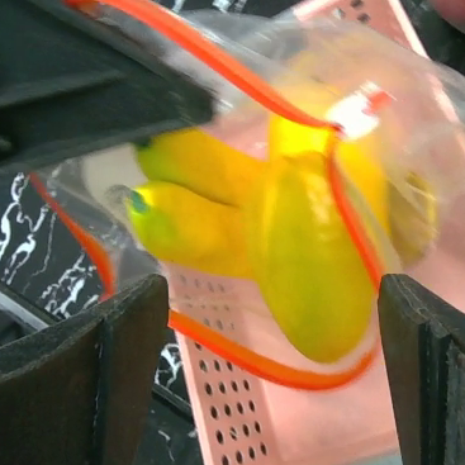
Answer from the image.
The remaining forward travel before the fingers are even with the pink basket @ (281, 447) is 2.3 centimeters.
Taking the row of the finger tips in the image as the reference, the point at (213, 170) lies above it.
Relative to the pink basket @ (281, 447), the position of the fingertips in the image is higher.
